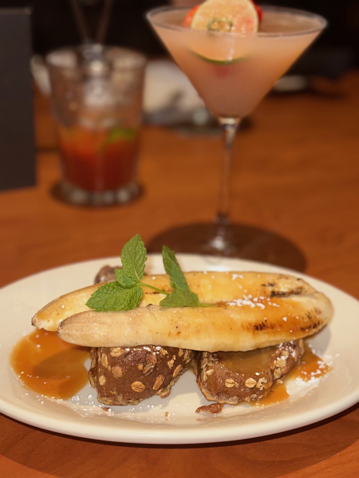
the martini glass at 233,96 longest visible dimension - 160mm.
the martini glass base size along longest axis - 105mm.
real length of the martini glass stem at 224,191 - 95mm.
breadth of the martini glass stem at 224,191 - 7mm.
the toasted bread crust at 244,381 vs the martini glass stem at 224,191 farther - The martini glass stem.
